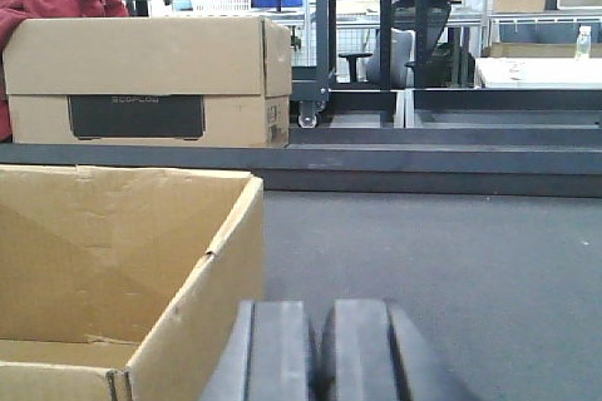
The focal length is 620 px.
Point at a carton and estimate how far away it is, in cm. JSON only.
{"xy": [166, 80], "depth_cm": 109.8}
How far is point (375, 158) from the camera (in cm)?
103.8
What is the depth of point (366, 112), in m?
2.007
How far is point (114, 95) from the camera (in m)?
1.114
